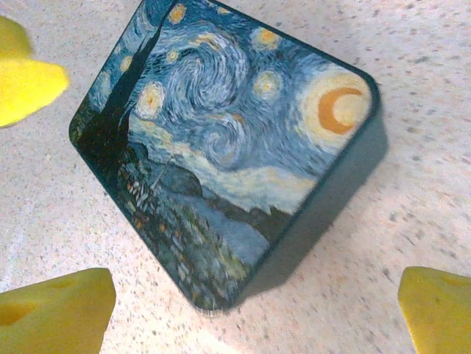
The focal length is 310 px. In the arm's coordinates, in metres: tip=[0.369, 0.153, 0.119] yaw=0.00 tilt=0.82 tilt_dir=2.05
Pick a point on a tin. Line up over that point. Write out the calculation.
Tin: at (227, 135)
Spot straight below the gripper: (334, 264)
Gap right in the image ≈ -0.031 m
Gap up in the image ≈ 0.064 m
Image right, in the arm's axes = (cos(yaw), sin(yaw)) = (cos(0.00), sin(0.00)) = (1.000, 0.000)
Image up, in the arm's axes = (-sin(yaw), cos(yaw)) = (0.000, 1.000)
Move = gap right × image right + gap up × image up = -0.031 × (1.000, 0.000) + 0.064 × (0.000, 1.000) = (-0.031, 0.064) m
Goal = tip + move = (0.369, 0.153) + (-0.031, 0.064) = (0.338, 0.217) m
Distance to move = √((-0.031)² + 0.064²) = 0.071 m
Lined up to begin with (within 0.02 m)? 0.071 ≥ 0.02, so no
